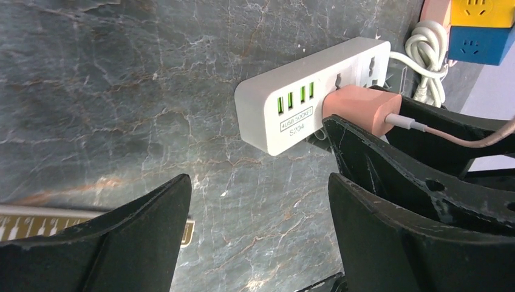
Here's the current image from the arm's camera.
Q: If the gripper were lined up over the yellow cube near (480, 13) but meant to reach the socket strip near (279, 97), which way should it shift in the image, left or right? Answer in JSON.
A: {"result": "left"}
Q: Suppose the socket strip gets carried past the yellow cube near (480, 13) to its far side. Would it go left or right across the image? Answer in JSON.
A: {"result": "right"}
